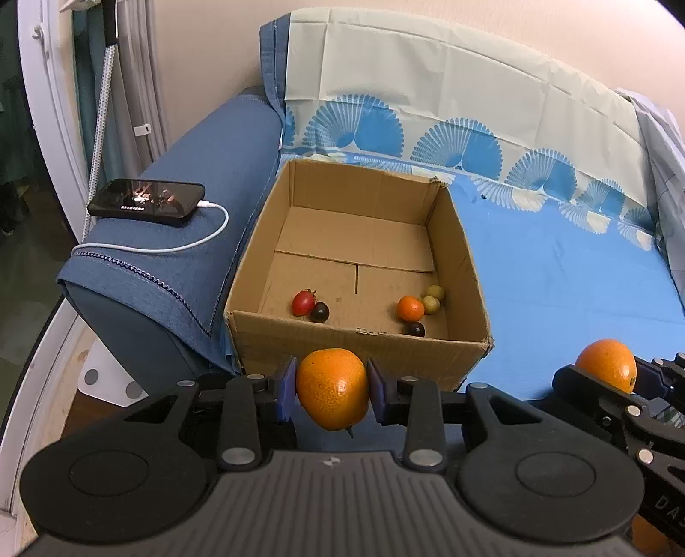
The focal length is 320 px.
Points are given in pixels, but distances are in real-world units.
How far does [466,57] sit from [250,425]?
2.934ft

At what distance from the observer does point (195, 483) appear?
0.05 meters

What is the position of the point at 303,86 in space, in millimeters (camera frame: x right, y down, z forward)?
(-76, -496, 679)

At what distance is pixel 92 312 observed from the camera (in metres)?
0.29

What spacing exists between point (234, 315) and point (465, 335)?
271mm

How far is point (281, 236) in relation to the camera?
0.53m

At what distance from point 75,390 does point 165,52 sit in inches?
44.66

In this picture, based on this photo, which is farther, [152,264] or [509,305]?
[509,305]

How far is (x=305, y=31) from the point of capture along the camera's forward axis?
0.60 metres

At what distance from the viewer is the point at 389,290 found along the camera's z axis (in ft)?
1.56

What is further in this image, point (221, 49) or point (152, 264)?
point (221, 49)

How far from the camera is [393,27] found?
1.906 ft

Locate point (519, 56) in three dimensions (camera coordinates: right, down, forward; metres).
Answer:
(0.499, -0.620, 0.579)

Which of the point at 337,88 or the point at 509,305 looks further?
the point at 337,88

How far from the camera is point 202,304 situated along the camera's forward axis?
0.34 m

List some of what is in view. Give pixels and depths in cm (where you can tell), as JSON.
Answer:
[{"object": "cardboard box", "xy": [359, 344]}, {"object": "small fruits", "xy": [410, 309], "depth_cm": 41.2}]

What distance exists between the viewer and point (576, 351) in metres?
0.44

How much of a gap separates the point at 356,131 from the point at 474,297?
0.58 m
